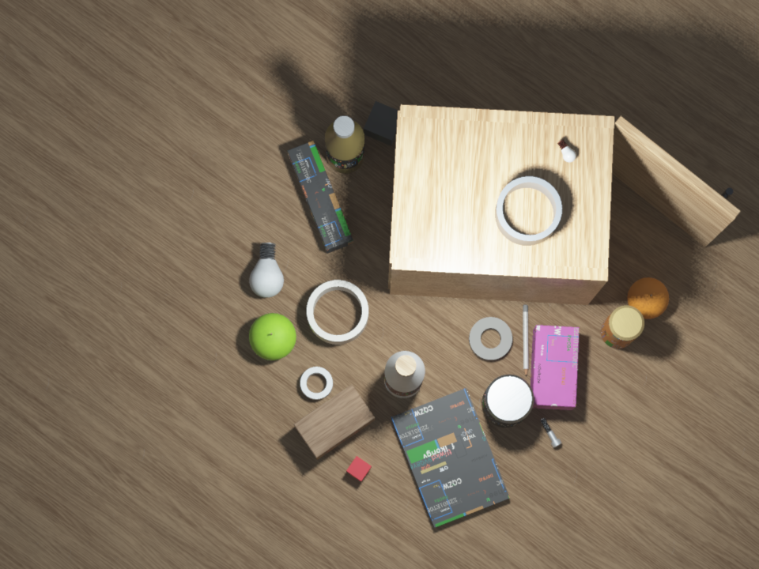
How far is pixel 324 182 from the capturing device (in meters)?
3.48

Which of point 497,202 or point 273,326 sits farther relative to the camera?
point 273,326

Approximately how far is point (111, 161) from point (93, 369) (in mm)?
328

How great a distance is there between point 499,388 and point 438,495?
20.3cm

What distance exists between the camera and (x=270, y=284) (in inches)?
135.97

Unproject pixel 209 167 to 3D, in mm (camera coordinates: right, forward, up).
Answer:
(-266, 3527, 183)

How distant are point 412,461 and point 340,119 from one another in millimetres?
547

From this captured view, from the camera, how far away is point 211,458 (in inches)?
136.58

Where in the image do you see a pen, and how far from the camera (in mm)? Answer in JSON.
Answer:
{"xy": [525, 337], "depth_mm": 3487}

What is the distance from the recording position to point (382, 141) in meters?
3.52

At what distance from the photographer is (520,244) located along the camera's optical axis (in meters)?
3.21

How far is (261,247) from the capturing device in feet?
11.41

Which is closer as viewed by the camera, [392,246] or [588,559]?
[392,246]

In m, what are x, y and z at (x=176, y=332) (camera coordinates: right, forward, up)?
(-0.315, 3.494, -0.074)

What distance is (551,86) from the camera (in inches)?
139.61

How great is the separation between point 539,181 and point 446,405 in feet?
1.50

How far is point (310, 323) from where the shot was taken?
3.45 m
